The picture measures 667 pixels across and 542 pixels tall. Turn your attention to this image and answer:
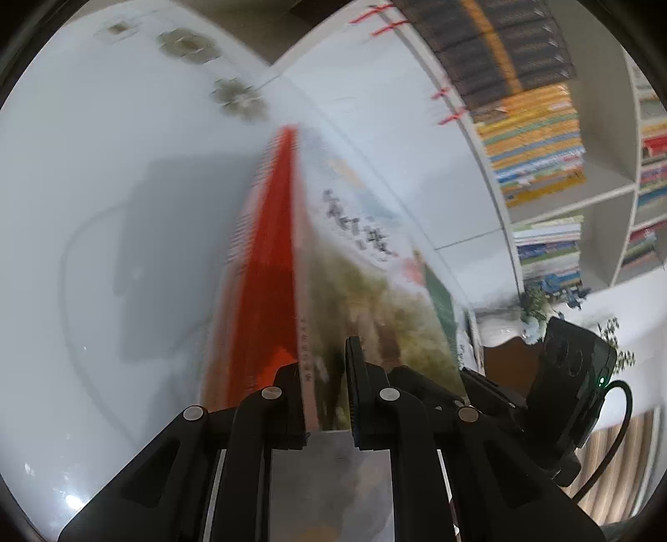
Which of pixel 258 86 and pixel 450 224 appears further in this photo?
pixel 450 224

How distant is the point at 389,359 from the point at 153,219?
17.5 centimetres

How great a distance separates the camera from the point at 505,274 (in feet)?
1.893

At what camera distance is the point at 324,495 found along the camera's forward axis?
154 mm

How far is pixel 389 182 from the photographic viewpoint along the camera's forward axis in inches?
16.64

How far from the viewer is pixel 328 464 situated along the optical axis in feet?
0.554

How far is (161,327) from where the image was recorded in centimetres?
11.9

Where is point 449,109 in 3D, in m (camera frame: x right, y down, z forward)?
(0.170, -0.241, 0.281)

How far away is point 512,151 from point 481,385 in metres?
0.417

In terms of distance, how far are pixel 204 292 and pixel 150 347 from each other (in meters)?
0.049

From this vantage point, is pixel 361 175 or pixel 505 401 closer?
pixel 505 401

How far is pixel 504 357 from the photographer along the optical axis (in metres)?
0.730

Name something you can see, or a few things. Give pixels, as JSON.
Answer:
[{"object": "glossy white worktop", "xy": [104, 209]}]

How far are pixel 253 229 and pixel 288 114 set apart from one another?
21.4 cm

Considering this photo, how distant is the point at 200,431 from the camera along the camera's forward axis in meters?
0.058

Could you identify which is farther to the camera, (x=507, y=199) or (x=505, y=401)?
(x=507, y=199)

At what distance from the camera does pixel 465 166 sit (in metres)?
0.359

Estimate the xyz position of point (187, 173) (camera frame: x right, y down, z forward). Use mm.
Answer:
(-103, -76, 154)
